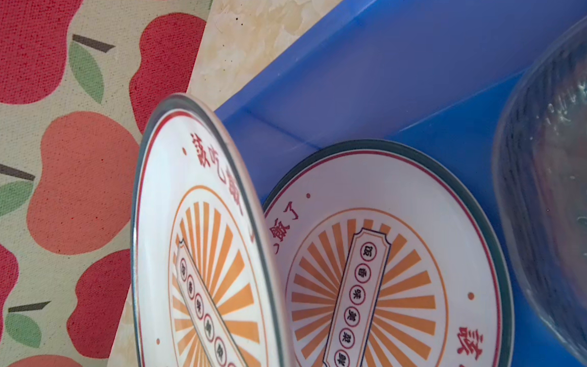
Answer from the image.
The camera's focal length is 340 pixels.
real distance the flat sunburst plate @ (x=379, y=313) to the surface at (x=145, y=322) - 0.142 m.
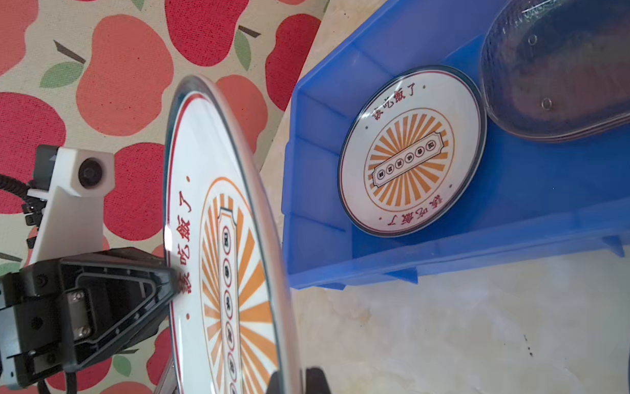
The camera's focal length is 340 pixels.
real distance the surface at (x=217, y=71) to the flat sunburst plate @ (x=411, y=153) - 0.433 m.
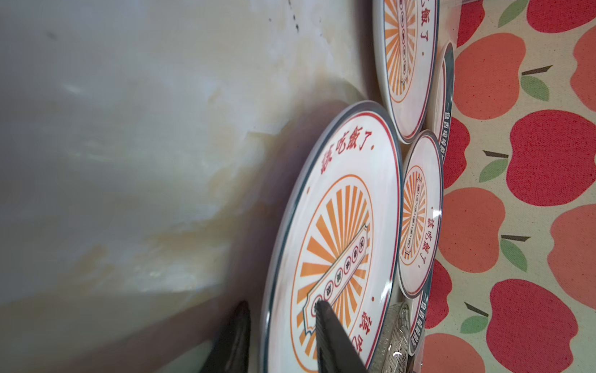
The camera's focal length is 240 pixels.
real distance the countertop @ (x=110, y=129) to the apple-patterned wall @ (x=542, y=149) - 0.747 m.
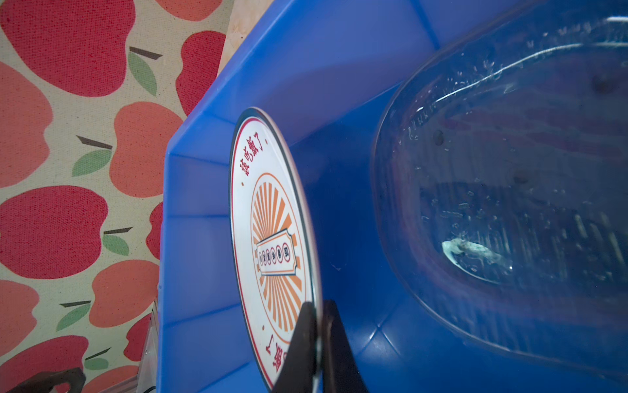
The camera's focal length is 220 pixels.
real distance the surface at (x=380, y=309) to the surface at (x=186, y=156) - 0.236 m.
